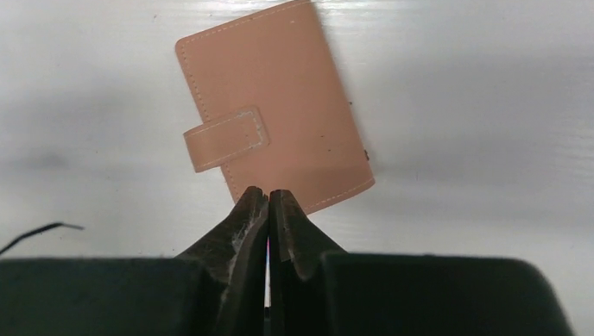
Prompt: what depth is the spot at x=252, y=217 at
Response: That's 11.0 centimetres.

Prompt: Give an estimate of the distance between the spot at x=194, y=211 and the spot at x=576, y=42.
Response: ~23.0 centimetres

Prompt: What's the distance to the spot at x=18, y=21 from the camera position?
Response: 22.8 centimetres, roughly.

